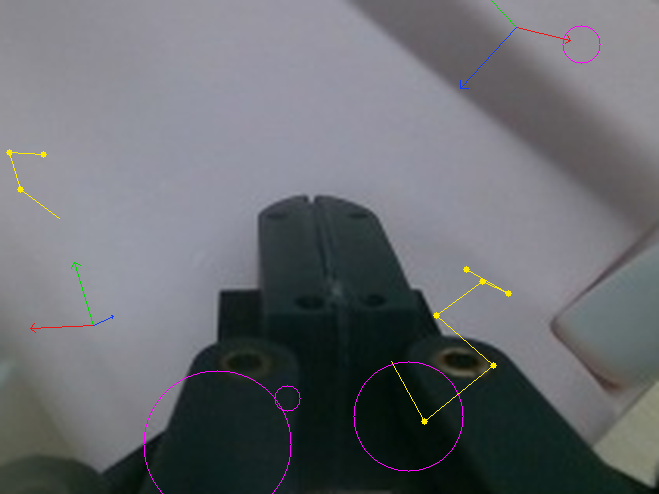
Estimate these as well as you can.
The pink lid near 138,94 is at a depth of 11 centimetres.
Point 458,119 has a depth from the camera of 11 centimetres.
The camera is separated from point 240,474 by 6 centimetres.
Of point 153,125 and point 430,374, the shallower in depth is point 430,374.
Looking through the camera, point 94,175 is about 10 centimetres away.
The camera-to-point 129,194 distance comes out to 10 centimetres.
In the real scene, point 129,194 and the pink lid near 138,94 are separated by 2 centimetres, point to point.
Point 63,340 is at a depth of 9 centimetres.
